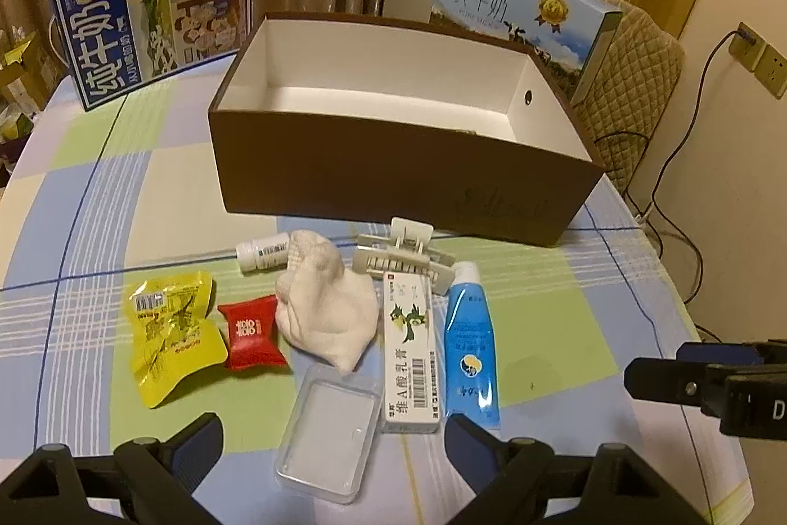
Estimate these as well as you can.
Placing cropped thumbnails of the red candy packet located at x=250, y=320 and the barcode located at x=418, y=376 side by side in their original left-to-right order, which would be at the left end, the barcode or the red candy packet located at x=250, y=320? The red candy packet.
If a vertical line is drawn on the image halfway between the barcode and the yellow snack pouch, is the yellow snack pouch to its left or right? Left.
With pixel columns counted from the left edge, is the yellow snack pouch's column minus the centre column negative or positive? Negative.
If the picture were gradually cropped from its left side, which of the red candy packet located at x=250, y=320 or the pale plastic clip would survive longer? The pale plastic clip.
If I put my fingers on the right side of the pale plastic clip, from the camera's view, are they between the pale plastic clip and the small white bottle located at x=262, y=254? No.
